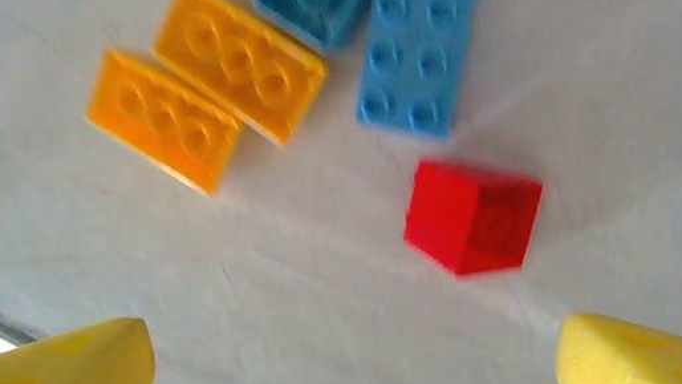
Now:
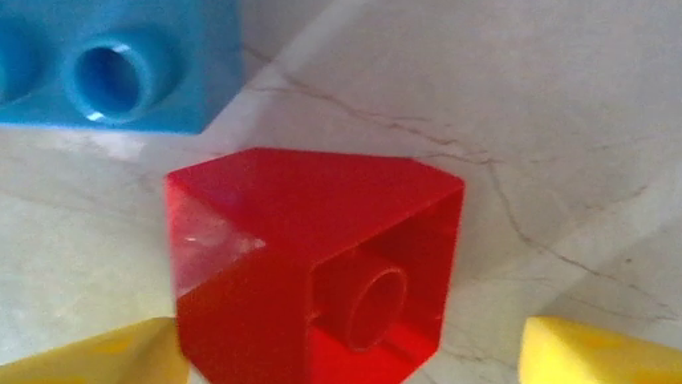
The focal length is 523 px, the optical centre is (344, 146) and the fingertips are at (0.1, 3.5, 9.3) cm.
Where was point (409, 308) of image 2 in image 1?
[511, 235]
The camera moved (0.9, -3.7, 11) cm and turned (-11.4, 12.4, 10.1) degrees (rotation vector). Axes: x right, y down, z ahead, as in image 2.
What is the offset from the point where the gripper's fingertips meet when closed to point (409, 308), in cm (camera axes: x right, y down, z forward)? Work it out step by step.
Match in image 1: (511, 235)
Lens distortion: small
Without the rotation = (511, 235) rotated by (11.4, -12.4, -10.1) degrees = (395, 109)
Shift in y = 109 − 308 = -199 px
Pixels from centre = 109 − 146 = -37 px
Depth = (focal length × move down − pixels from centre × move ahead) / shift = (523 × (-3.7) − (-37) × 11) / (-199) = (-1935.1 − (-407)) / (-199) = -1528.1 / (-199) = 7.7 cm
Right of the camera = (x − centre x) × depth / focal length = (409 − 344) × 7.7 / 523 = 1.0 cm
Down from the camera = (y − centre y) × depth / focal length = (308 − 146) × 7.7 / 523 = 2.4 cm
Offset = (right, down, depth) − fingertips = (1.0, 2.4, 7.7) − (0.1, 3.5, 9.3) = (0.9, -1.1, -1.6) cm
Would the fingertips close on that exact spot? maybe
